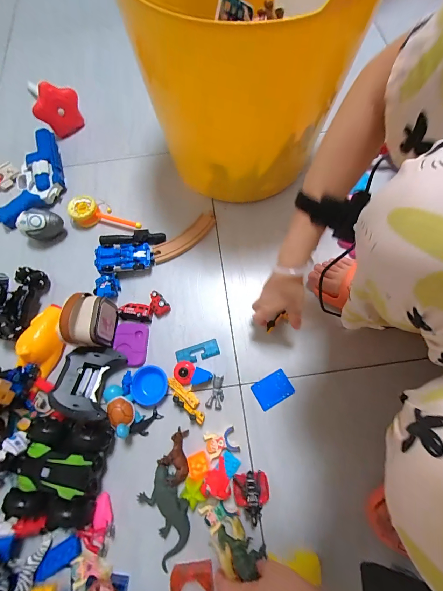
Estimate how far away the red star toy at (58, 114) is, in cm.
68.4
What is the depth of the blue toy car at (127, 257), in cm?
57.1
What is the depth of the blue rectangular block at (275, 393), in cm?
49.9
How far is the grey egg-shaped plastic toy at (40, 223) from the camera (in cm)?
59.8
